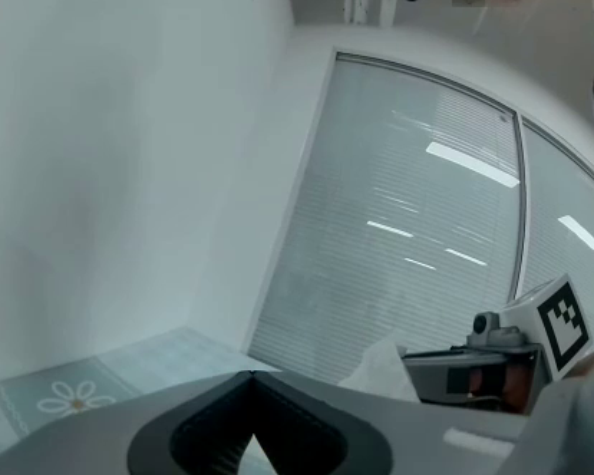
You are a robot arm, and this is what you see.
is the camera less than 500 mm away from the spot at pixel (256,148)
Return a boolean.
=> False
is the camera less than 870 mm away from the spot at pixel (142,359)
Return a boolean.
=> True
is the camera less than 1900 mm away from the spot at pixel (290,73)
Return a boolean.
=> True
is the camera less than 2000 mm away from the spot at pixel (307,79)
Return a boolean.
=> True
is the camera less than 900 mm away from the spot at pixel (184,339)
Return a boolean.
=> True
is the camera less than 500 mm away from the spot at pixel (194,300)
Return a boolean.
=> False
